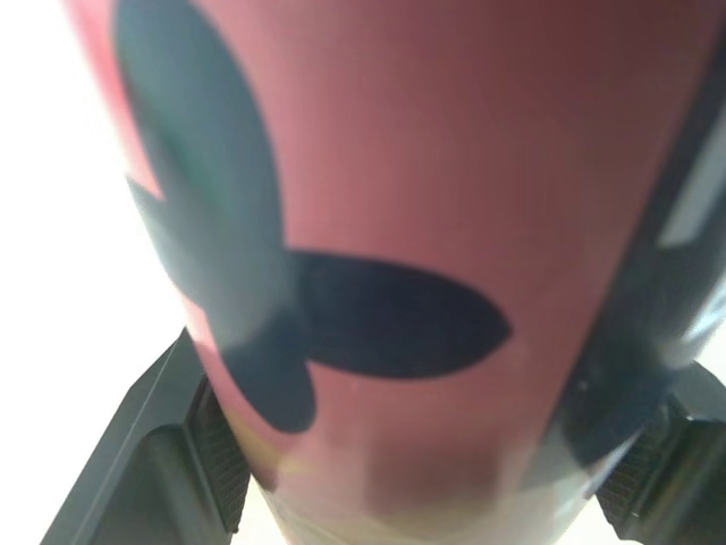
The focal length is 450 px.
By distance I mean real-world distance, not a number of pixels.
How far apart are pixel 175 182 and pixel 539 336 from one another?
5.5cm

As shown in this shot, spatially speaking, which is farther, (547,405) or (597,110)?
(547,405)

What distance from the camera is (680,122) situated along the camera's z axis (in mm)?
46

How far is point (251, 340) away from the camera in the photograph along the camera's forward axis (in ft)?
0.240

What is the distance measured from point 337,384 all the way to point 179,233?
0.112 ft

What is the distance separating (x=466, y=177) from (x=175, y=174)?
1.52 inches

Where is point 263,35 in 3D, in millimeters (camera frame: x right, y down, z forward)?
(-10, -23, 44)

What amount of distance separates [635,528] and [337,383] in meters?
0.053

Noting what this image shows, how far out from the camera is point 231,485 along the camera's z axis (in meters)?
0.072

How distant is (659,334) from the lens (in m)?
0.067

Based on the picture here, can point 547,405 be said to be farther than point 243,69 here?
Yes

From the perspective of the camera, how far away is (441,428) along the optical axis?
0.076 m

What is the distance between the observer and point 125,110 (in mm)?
58

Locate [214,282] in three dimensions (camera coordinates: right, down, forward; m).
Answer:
(-0.023, 0.002, 0.069)

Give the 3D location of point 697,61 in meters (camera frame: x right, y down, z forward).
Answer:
(0.032, -0.020, 0.043)

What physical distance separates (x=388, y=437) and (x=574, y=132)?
5.7 cm

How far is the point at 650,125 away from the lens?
4.6 centimetres

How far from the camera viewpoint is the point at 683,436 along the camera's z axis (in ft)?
0.213

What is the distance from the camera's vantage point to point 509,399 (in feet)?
0.231

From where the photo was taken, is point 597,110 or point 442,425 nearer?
point 597,110

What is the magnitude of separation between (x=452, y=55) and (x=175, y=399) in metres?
0.057
